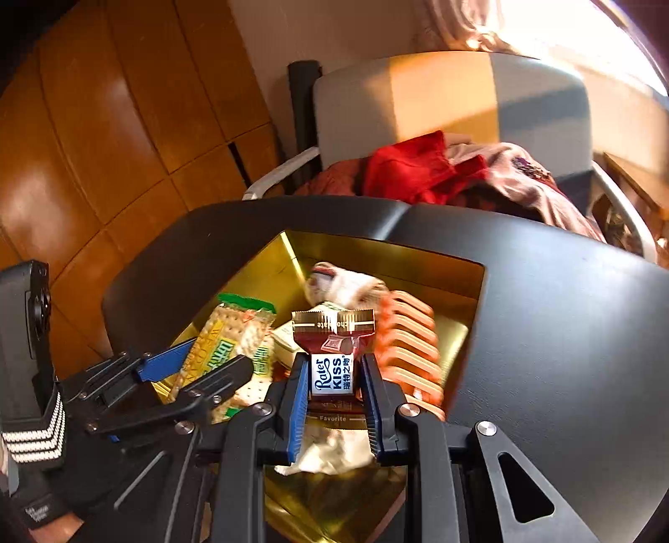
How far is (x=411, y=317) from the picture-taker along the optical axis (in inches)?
7.89

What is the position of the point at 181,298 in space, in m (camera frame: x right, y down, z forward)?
(-0.289, 0.009, 0.429)

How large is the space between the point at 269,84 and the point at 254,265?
1.47 metres

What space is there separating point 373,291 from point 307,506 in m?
0.21

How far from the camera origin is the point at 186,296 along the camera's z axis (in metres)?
0.43

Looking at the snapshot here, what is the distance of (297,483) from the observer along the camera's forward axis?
17.3cm

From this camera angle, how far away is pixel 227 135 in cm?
110.6

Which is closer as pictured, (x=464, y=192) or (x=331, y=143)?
(x=464, y=192)

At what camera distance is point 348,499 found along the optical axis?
0.510ft

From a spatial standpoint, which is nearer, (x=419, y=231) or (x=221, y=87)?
(x=419, y=231)

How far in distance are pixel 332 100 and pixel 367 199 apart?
2.390 feet

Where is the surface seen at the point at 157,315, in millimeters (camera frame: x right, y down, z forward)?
(-345, 44, 416)

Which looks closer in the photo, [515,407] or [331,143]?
[515,407]

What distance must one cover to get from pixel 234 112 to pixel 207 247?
1.07 m

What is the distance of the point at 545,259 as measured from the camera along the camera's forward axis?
267mm

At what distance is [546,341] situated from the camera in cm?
19.7

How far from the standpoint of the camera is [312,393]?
10.8 centimetres
